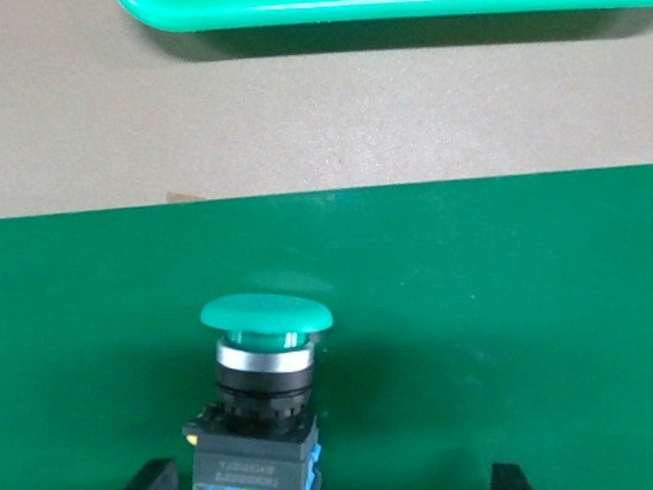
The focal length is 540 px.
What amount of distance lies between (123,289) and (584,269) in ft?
0.500

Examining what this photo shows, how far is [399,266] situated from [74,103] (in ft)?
0.590

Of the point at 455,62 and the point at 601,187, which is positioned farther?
the point at 455,62

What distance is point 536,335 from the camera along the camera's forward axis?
17.0 centimetres

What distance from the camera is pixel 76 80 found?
262 millimetres

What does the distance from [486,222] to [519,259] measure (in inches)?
0.65

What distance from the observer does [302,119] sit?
25.2cm

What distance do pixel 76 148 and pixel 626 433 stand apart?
25.8 cm

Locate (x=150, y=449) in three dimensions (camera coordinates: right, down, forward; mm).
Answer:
(-59, 68, 179)

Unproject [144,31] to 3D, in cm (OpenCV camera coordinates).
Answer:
(-8.3, -9.8, 26.0)

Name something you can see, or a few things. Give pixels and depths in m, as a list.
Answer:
- conveyor [594,320]: 0.169 m
- green button [255,468]: 0.143 m

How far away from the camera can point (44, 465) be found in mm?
182

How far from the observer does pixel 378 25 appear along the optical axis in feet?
0.820

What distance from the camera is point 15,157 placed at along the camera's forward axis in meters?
0.264

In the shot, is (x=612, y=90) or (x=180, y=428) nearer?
(x=180, y=428)

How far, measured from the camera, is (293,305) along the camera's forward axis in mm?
168

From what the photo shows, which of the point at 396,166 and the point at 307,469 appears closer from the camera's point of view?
the point at 307,469

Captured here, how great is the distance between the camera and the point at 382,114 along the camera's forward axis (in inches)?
9.79
